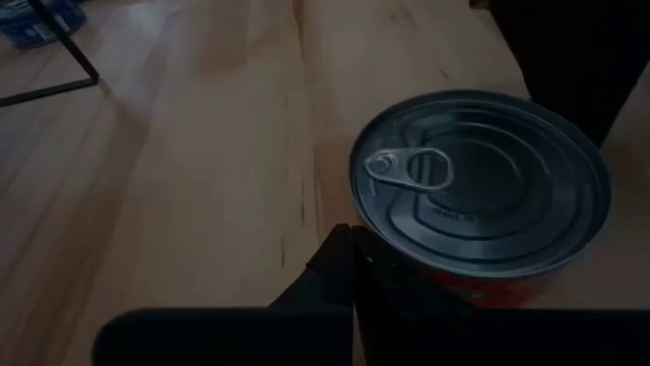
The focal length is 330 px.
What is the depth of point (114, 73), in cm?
28.2
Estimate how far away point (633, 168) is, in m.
0.14
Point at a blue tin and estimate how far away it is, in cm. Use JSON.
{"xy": [27, 34], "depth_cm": 34.2}
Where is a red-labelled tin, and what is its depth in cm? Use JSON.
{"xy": [479, 178], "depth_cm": 11.8}
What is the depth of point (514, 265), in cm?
9.8
